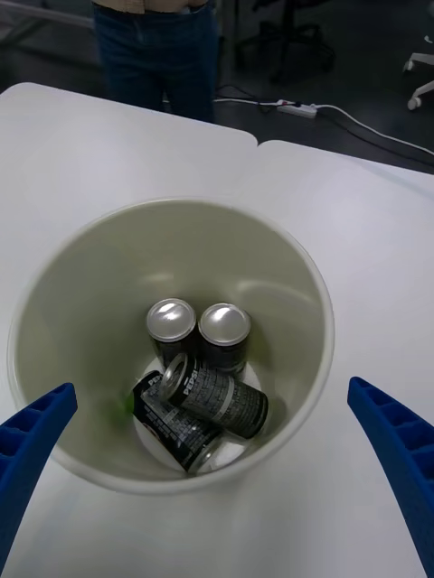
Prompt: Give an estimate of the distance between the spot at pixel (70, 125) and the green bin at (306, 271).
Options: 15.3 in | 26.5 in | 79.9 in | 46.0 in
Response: 26.5 in

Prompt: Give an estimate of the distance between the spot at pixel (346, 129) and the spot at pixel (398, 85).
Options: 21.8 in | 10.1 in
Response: 21.8 in

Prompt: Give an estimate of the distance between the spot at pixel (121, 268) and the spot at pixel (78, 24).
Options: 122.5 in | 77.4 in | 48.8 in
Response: 122.5 in

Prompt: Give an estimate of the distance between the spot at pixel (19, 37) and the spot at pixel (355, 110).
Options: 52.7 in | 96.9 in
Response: 96.9 in

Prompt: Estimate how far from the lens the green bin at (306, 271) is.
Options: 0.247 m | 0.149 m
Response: 0.247 m

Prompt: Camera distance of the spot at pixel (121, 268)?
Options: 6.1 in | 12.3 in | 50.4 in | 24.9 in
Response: 12.3 in

